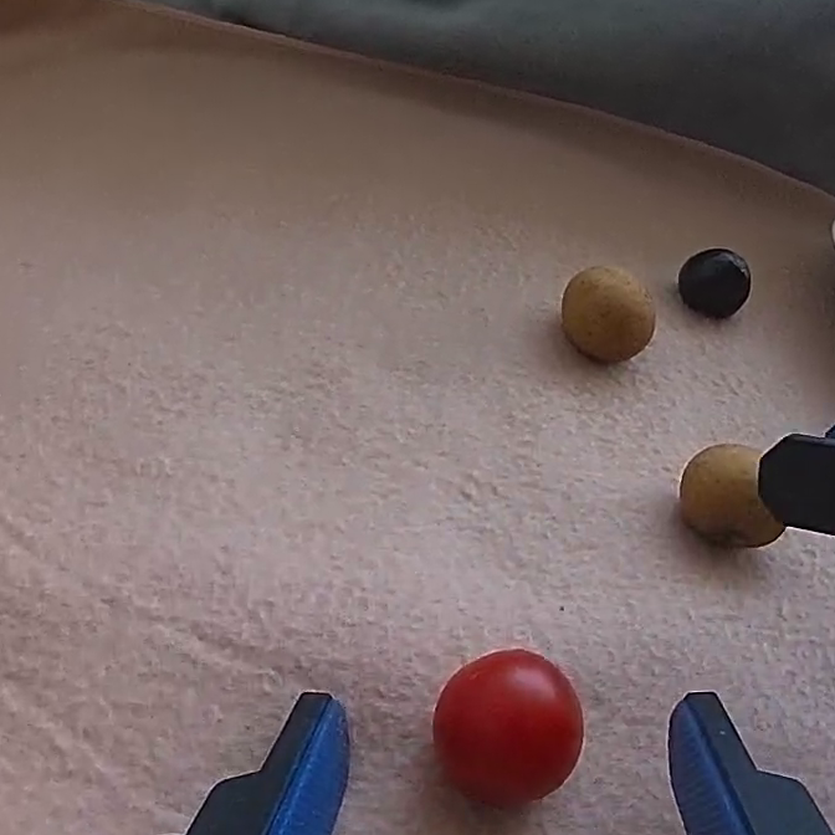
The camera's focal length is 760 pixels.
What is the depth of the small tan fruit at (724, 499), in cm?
17.9
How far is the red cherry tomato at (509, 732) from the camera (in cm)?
12.0
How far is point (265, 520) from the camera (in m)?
0.144
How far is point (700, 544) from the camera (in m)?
0.179
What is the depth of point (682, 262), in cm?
27.0
